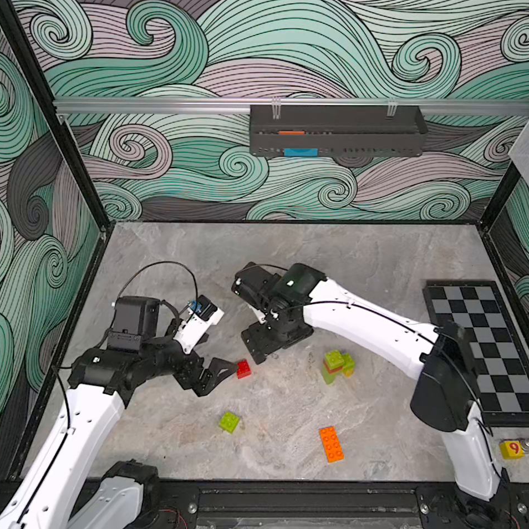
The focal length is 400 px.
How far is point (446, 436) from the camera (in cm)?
57.9
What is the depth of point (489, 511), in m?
0.636
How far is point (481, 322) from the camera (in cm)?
96.7
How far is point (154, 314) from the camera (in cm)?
62.5
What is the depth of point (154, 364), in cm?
62.6
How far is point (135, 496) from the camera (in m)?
0.619
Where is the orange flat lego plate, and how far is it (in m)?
(329, 437), 0.829 m
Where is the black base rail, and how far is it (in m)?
(177, 503), 0.755 m
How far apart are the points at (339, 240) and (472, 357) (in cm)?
69.6
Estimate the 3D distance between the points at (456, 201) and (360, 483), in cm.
84.9
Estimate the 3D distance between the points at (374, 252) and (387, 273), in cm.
8.0
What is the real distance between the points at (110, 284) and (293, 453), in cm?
64.4
